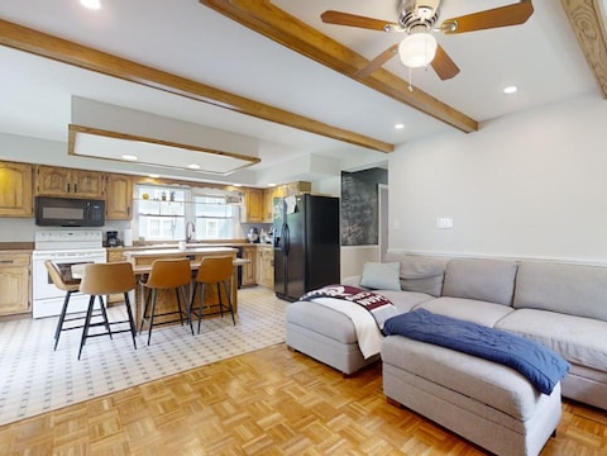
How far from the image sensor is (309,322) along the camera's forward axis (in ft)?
9.30

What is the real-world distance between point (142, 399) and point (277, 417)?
1.05 metres

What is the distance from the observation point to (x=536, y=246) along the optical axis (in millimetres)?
2806

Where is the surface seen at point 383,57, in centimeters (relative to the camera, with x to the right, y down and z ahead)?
(46, -95, 165)

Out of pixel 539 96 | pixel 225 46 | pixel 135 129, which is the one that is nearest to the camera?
pixel 225 46

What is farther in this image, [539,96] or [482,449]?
[539,96]

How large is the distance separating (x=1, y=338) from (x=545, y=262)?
5795mm

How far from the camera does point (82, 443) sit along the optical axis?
1.97 meters

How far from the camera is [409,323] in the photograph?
2.12 metres

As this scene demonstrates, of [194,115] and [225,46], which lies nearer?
[225,46]

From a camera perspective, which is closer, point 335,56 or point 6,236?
point 335,56

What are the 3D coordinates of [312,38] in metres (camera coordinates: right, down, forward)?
(0.07, -1.15, 1.86)

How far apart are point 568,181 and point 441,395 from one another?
2.37m

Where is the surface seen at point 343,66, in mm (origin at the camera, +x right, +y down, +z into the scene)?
(283, -1088, 2043)

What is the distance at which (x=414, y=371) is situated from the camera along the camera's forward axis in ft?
6.22

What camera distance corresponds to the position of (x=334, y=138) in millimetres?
3667

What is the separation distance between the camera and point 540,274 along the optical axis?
8.30 ft

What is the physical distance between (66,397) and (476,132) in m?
4.47

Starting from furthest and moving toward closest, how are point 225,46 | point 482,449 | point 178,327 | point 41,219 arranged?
1. point 41,219
2. point 178,327
3. point 225,46
4. point 482,449

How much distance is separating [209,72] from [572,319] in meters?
3.38

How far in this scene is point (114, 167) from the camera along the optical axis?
204 inches

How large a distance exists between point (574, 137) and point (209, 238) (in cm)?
608

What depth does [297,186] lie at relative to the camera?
18.5 ft
